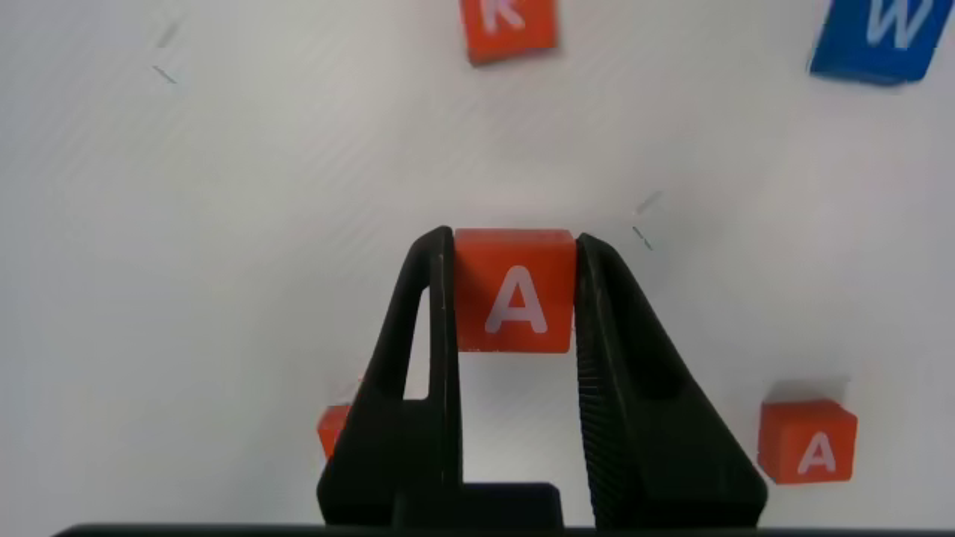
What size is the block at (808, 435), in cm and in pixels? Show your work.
Actual size ≈ 3.2 cm
Opposite edges: (808, 402), (808, 482)
Apparent size = 482 - 402 = 80 px
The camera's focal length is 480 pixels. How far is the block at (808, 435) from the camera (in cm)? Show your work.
Depth = focal length × actual size / apparent size = 480 × 3.2 / 80 = 19.2 cm
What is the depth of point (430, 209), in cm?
18.4
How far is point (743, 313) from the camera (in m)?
0.193
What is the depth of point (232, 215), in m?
0.185
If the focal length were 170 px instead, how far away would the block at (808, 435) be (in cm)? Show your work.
Depth = focal length × actual size / apparent size = 170 × 3.2 / 80 = 6.8 cm
